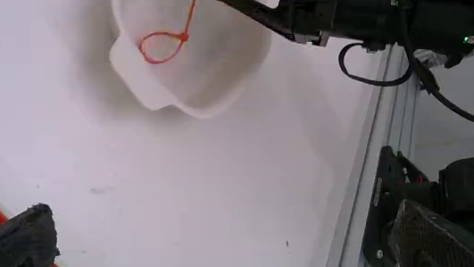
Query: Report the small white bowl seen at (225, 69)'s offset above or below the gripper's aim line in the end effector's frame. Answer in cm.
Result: down 7 cm
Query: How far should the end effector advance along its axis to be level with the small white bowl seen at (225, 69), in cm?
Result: 28 cm
